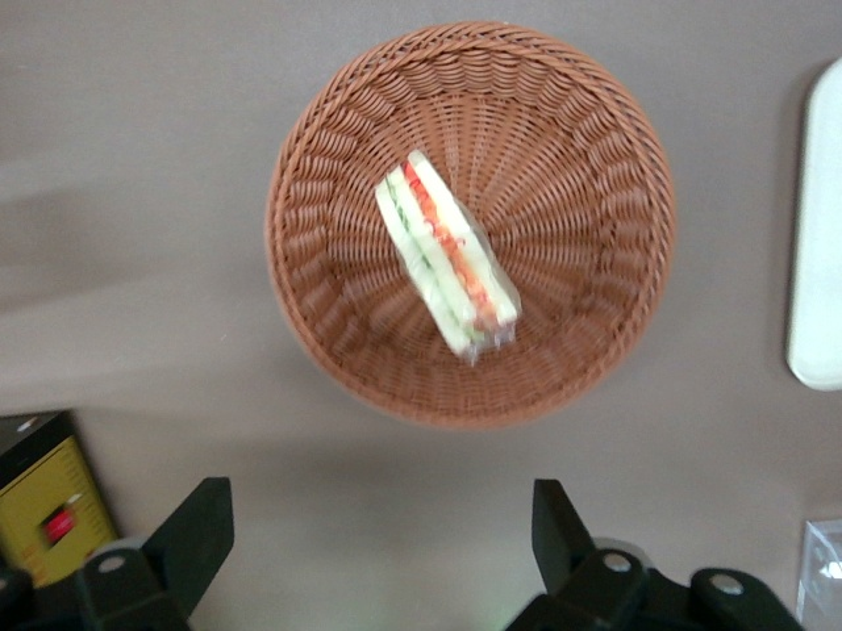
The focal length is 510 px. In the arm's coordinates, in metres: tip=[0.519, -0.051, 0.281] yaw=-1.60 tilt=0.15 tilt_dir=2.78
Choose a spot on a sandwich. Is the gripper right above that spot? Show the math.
Sandwich: at (447, 257)
Going straight down, the gripper lands at: (424, 282)
Gap right in the image ≈ 0.020 m
Gap up in the image ≈ 0.040 m
Image right, in the arm's axes = (cos(yaw), sin(yaw)) = (cos(-1.60), sin(-1.60)) = (-0.029, -1.000)
Image up, in the arm's axes = (-sin(yaw), cos(yaw)) = (1.000, -0.029)
Move = gap right × image right + gap up × image up = 0.020 × (-0.029, -1.000) + 0.040 × (1.000, -0.029) = (0.039, -0.021) m
Target = tip + move = (0.519, -0.051) + (0.039, -0.021) = (0.558, -0.072) m
Length of the move = √(0.039² + (-0.021)²) = 0.044 m
Lined up (within 0.02 m)? 0.044 ≥ 0.02, so no
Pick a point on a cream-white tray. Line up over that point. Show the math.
Cream-white tray: at (818, 235)
Going straight down, the gripper lands at: (424, 282)
Gap right in the image ≈ 0.317 m
Gap up in the image ≈ 0.040 m
Image right, in the arm's axes = (cos(yaw), sin(yaw)) = (cos(-1.60), sin(-1.60)) = (-0.029, -1.000)
Image up, in the arm's axes = (-sin(yaw), cos(yaw)) = (1.000, -0.029)
Move = gap right × image right + gap up × image up = 0.317 × (-0.029, -1.000) + 0.040 × (1.000, -0.029) = (0.031, -0.318) m
Target = tip + move = (0.519, -0.051) + (0.031, -0.318) = (0.550, -0.369) m
Length of the move = √(0.031² + (-0.318)²) = 0.320 m
Already lined up (within 0.02 m)? 0.320 ≥ 0.02, so no
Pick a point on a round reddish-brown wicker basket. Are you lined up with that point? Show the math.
Round reddish-brown wicker basket: at (592, 196)
Going straight down, the gripper lands at: (424, 282)
Gap right in the image ≈ 0.130 m
Gap up in the image ≈ 0.072 m
Image right, in the arm's axes = (cos(yaw), sin(yaw)) = (cos(-1.60), sin(-1.60)) = (-0.029, -1.000)
Image up, in the arm's axes = (-sin(yaw), cos(yaw)) = (1.000, -0.029)
Move = gap right × image right + gap up × image up = 0.130 × (-0.029, -1.000) + 0.072 × (1.000, -0.029) = (0.068, -0.132) m
Target = tip + move = (0.519, -0.051) + (0.068, -0.132) = (0.587, -0.183) m
Length of the move = √(0.068² + (-0.132)²) = 0.148 m
Lined up (within 0.02 m)? 0.148 ≥ 0.02, so no
